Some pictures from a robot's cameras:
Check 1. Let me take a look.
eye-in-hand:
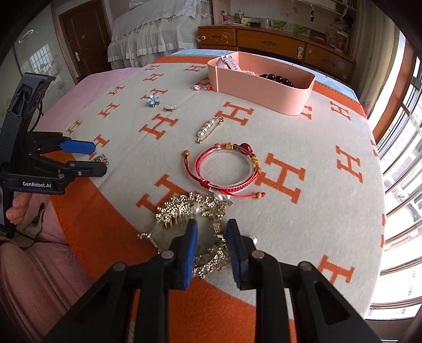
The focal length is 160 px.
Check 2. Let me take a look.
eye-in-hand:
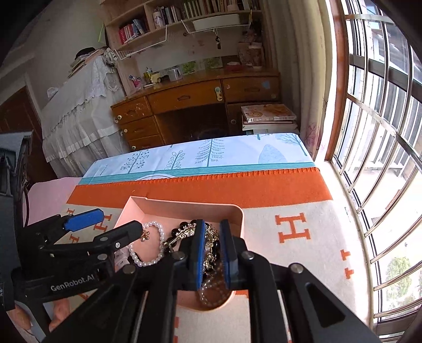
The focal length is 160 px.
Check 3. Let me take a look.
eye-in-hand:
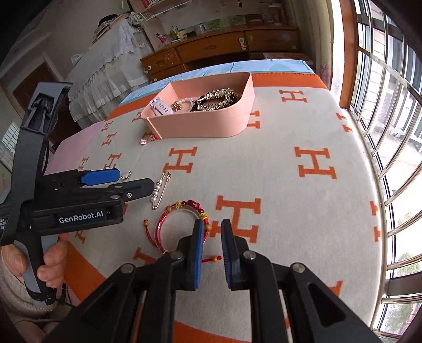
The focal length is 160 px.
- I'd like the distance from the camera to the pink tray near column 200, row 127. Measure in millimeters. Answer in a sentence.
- I'd estimate 211 millimetres.
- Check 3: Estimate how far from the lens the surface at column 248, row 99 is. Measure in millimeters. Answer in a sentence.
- It's roughly 212 millimetres from the lens.
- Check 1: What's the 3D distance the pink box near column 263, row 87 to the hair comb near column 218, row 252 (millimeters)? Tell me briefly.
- Straight line: 212 millimetres.
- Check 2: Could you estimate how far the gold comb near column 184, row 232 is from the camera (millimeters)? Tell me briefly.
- 208 millimetres or so.
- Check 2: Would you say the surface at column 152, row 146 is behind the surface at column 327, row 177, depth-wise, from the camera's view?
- Yes
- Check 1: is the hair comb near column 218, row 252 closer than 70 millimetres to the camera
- No
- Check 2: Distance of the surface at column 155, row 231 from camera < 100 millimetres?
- No
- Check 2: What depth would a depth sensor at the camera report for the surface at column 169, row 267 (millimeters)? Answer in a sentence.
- The depth is 69 millimetres.
